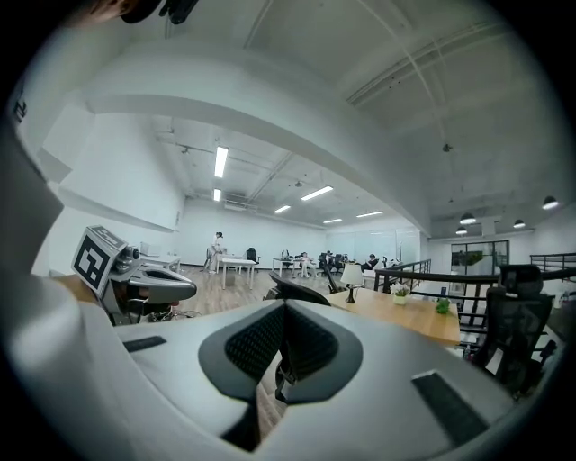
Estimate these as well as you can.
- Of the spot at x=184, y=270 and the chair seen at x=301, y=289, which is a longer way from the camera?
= spot at x=184, y=270
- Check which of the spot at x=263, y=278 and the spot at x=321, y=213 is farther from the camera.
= spot at x=321, y=213
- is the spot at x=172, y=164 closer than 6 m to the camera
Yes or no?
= Yes.
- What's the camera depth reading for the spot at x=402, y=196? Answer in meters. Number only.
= 2.15
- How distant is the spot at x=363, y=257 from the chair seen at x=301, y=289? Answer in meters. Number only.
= 5.83
